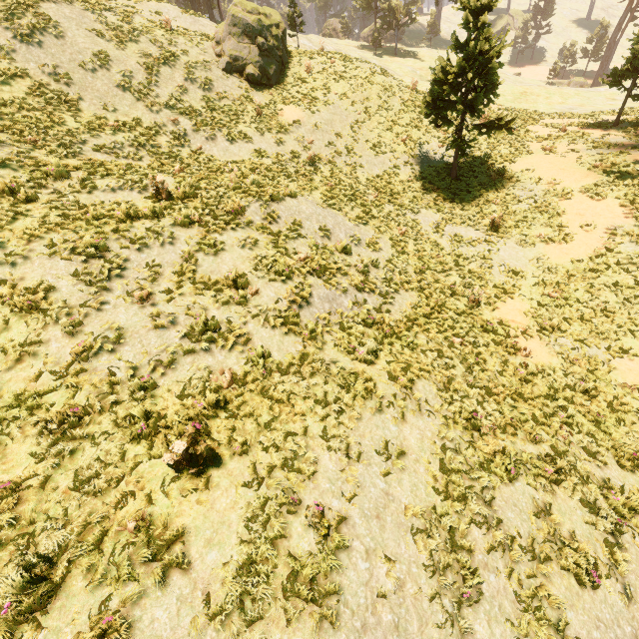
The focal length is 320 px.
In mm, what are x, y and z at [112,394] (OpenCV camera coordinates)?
(-3903, 1420, 6020)

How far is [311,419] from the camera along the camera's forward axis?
6.43m

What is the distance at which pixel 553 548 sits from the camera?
601 cm

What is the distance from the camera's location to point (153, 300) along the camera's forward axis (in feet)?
25.9

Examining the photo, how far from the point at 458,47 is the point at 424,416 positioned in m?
18.6

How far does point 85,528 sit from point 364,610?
401 cm

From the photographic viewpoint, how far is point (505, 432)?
7.81 meters

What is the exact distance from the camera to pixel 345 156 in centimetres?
1906

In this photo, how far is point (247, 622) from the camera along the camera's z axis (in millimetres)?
4027

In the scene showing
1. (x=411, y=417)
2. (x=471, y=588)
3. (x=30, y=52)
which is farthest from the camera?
(x=30, y=52)

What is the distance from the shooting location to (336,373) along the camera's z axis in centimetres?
757

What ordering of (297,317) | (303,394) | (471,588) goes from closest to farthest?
(471,588)
(303,394)
(297,317)

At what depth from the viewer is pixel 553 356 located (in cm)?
1111

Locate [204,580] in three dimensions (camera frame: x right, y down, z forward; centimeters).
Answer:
(-153, 347, 425)

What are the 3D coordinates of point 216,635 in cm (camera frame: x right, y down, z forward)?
(-128, 393, 397)

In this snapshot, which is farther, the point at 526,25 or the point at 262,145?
the point at 526,25

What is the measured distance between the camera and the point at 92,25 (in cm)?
1595

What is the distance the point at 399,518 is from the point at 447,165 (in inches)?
838

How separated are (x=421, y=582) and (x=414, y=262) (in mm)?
11557

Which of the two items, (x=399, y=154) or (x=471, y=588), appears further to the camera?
(x=399, y=154)

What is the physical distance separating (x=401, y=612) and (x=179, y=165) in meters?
15.4

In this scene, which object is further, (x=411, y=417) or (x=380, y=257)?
(x=380, y=257)

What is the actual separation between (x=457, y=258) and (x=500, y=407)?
8539 mm
